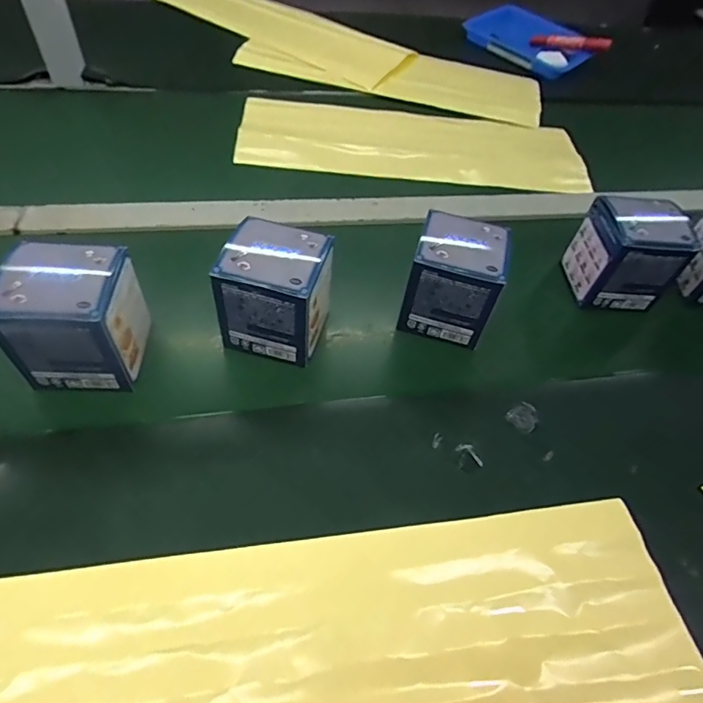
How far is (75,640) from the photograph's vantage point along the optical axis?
295mm

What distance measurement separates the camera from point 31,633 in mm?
295

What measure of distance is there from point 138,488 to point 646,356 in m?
0.538

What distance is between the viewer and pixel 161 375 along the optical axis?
1.506 feet

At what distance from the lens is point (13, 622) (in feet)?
0.976

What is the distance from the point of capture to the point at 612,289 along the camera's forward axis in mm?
511

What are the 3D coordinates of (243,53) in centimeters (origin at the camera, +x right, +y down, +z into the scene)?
(-17.3, -47.8, 77.8)

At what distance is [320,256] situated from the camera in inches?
16.02

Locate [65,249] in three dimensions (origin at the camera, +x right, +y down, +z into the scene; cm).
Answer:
(-22.4, -8.0, 37.9)

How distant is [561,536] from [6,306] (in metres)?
0.437

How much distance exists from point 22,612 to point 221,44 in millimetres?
806

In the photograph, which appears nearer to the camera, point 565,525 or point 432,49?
point 565,525

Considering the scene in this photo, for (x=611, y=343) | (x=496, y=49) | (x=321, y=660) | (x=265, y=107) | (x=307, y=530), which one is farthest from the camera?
(x=496, y=49)

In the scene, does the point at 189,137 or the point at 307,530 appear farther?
the point at 189,137

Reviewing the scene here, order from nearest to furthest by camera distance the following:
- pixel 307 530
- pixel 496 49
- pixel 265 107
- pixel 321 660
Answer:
1. pixel 321 660
2. pixel 307 530
3. pixel 265 107
4. pixel 496 49

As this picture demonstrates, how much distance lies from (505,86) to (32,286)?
762mm

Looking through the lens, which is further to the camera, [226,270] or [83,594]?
[226,270]

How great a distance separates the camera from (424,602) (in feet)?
1.103

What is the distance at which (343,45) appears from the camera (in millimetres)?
849

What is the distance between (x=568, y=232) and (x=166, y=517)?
515 millimetres

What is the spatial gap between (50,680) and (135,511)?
126 mm

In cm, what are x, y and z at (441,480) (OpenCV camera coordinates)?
(7.4, 10.6, 39.6)

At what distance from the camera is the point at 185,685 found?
0.289m
